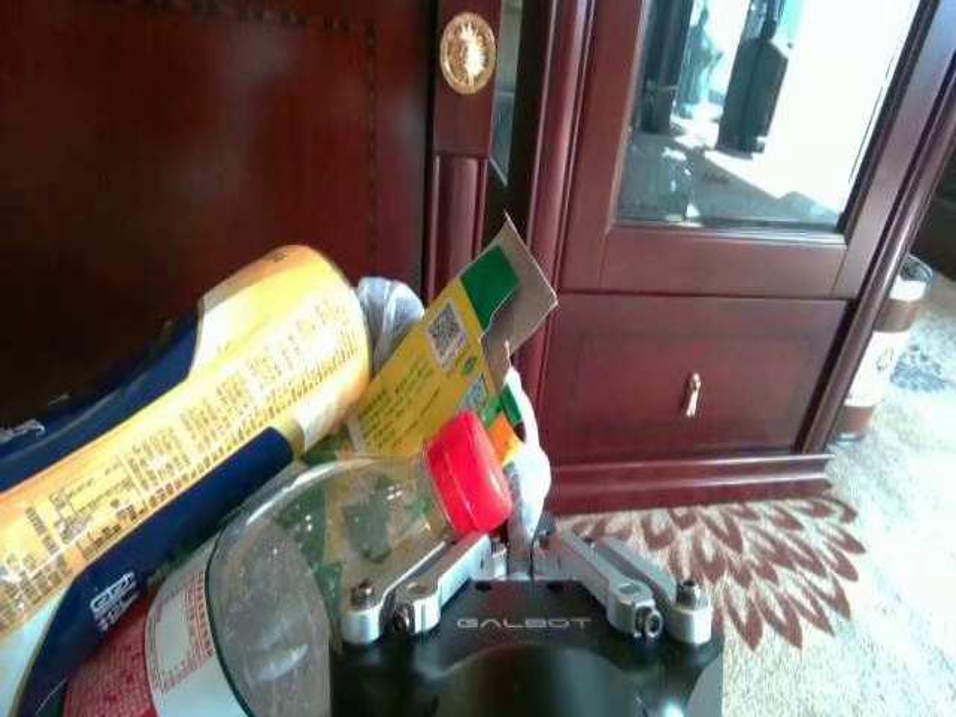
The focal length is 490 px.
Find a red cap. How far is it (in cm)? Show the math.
Location: (463, 462)
Opposite edges: (437, 487), (499, 462)
Apparent size = √((499 − 437)² + (487 − 462)²) = 67 px
Actual size ≈ 2.2 cm
Distance from the camera = focal length × actual size / apparent size = 490 × 2.2 / 67 = 16.1 cm
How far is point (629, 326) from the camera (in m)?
0.691
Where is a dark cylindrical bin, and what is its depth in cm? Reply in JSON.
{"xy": [901, 309], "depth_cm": 87.2}
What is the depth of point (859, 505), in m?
0.854
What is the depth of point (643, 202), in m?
0.639
